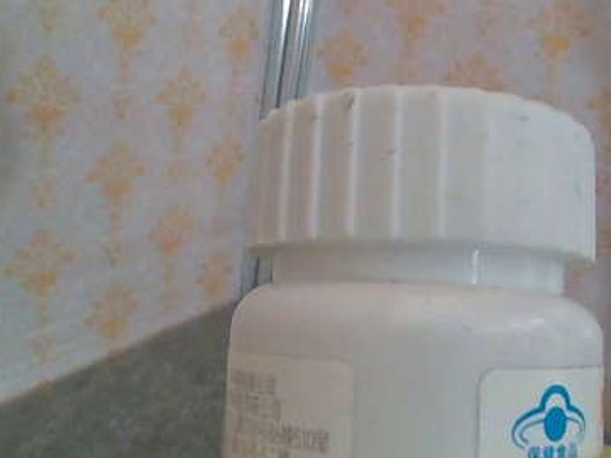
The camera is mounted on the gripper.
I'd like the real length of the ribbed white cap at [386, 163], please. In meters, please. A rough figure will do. About 0.04 meters, I think.
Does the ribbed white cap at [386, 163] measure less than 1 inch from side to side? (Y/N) Y
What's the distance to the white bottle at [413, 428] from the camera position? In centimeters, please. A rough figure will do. 6 centimeters.
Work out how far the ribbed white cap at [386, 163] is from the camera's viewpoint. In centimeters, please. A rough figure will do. Maybe 6 centimeters.
